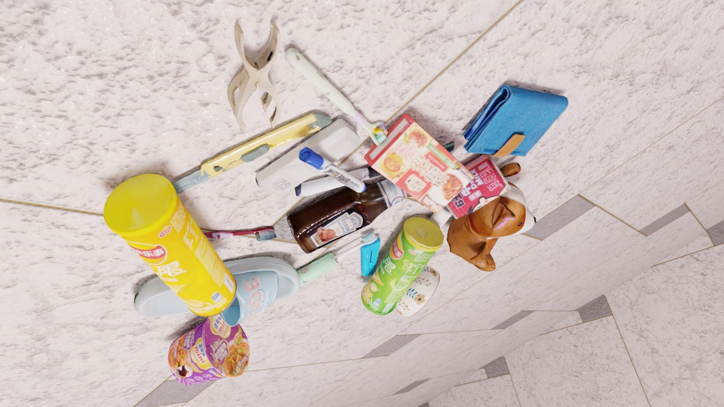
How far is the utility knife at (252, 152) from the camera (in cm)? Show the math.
Edge pixels: (174, 186), (329, 115)
True size across the line of sight ≈ 18.3 cm
Size in pixels = √((329 - 174)² + (186 - 115)²) = 170 px
Focal length ≈ 520 px
Depth = focal length · true size / size in pixels = 520 · 18.3 / 170 = 56.0 cm
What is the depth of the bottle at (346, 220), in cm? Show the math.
Edge pixels: (293, 236), (397, 186)
True size across the line of sight ≈ 16.1 cm
Size in pixels = √((397 - 293)² + (236 - 186)²) = 115 px
Depth = focal length · true size / size in pixels = 520 · 16.1 / 115 = 72.8 cm
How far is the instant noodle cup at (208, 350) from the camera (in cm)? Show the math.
Edge pixels: (168, 351), (249, 351)
True size across the line of sight ≈ 13.8 cm
Size in pixels = 249 - 168 = 81 px
Depth = focal length · true size / size in pixels = 520 · 13.8 / 81 = 88.6 cm
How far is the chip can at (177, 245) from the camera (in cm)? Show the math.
Edge pixels: (119, 184), (232, 301)
True size across the line of sight ≈ 18.6 cm
Size in pixels = √((232 - 119)² + (301 - 184)²) = 163 px
Depth = focal length · true size / size in pixels = 520 · 18.6 / 163 = 59.3 cm
